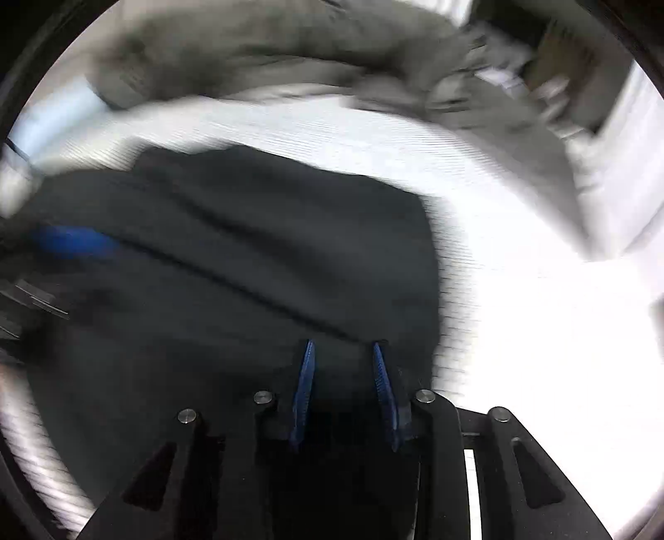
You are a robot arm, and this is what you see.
Input: Check whether the distance from the camera to the point at [252, 337] is below 5.8 cm.
Output: no
Input: Check whether the distance from the camera to the point at [493, 185] is below 50 cm.
Output: yes
Input: Check whether the distance from the camera to the point at [275, 75] is below 74 cm.
Output: yes
Input: Check whether the distance from the camera to the point at [428, 401] is below 4 cm.
Output: no
Input: Check whether the distance from the camera to the point at [539, 238] is below 20 cm.
Output: no
Input: Check whether the distance from the camera to the point at [284, 411] is below 10 cm.
Output: yes
Input: From this vantage point, how far off is the point at [410, 109]?
Output: 46.7 cm
